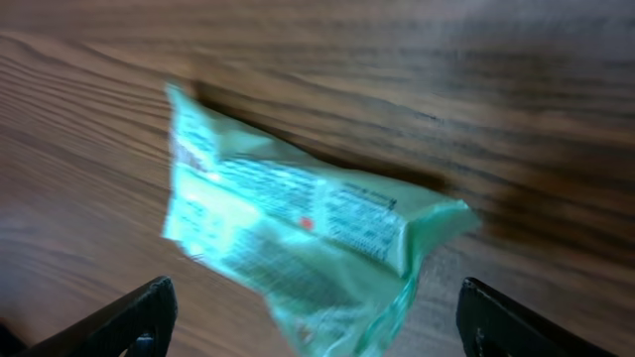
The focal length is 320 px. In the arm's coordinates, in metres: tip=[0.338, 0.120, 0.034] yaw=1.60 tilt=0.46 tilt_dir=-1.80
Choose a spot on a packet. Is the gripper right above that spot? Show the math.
Packet: at (320, 232)
Going straight down, the gripper lands at: (340, 260)
Gap right in the picture ≈ -0.009 m
Gap up in the picture ≈ 0.008 m
Picture right, in the arm's axes = (cos(yaw), sin(yaw)) = (cos(1.60), sin(1.60)) = (-0.029, 1.000)
Picture up, in the arm's axes = (-sin(yaw), cos(yaw)) = (-1.000, -0.029)
Move = gap right · picture right + gap up · picture up = -0.009 · (-0.029, 1.000) + 0.008 · (-1.000, -0.029) = (-0.008, -0.009) m
Goal = tip + move = (0.338, 0.120) + (-0.008, -0.009) = (0.330, 0.111) m
Length of the move = √((-0.008)² + (-0.009)²) = 0.012 m
Lined up (within 0.02 m)? 0.012 < 0.02, so yes
